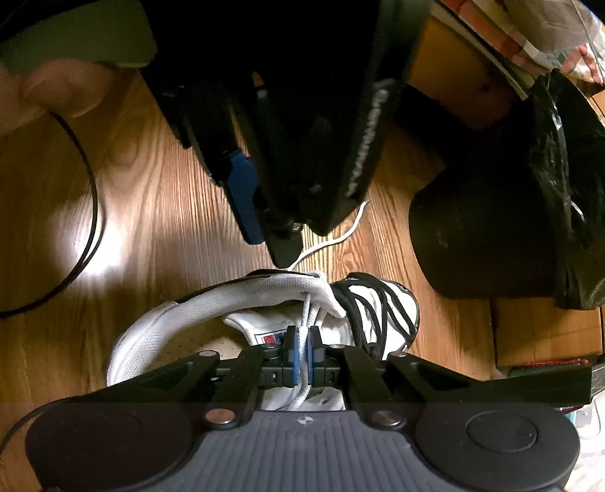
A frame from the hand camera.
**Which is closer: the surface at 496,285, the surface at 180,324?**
The surface at 180,324

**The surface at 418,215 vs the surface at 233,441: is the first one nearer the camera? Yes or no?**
No

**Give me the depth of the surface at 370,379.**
Approximately 74 millimeters

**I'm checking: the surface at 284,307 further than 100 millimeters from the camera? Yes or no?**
Yes

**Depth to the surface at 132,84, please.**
Approximately 231 millimeters

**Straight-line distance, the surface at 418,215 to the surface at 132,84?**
Approximately 418 millimeters

